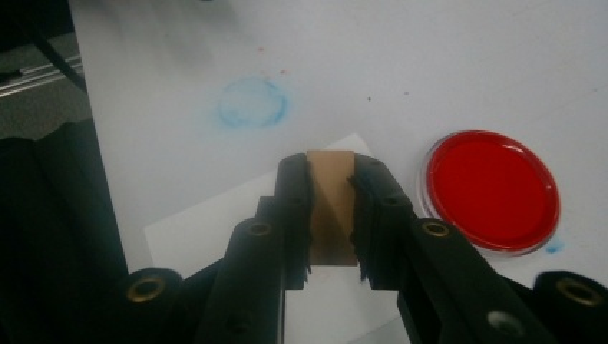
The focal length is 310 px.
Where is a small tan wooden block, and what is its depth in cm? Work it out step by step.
Location: (331, 162)
Edge pixels: (330, 150), (333, 263)
Apparent span = √((333 − 330)² + (263 − 150)²) = 113 px
True span ≈ 3.5 cm
Distance from the camera = focal length × true span / apparent span = 310 × 3.5 / 113 = 9.6 cm
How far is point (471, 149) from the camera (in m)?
0.194
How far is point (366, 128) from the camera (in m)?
0.215
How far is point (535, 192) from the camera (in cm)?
18.2
